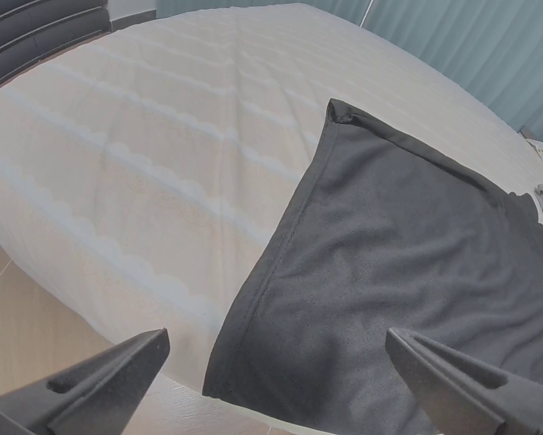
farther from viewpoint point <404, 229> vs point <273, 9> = Point <273, 9>.
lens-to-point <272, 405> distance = 127 mm.
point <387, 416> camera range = 132 mm.
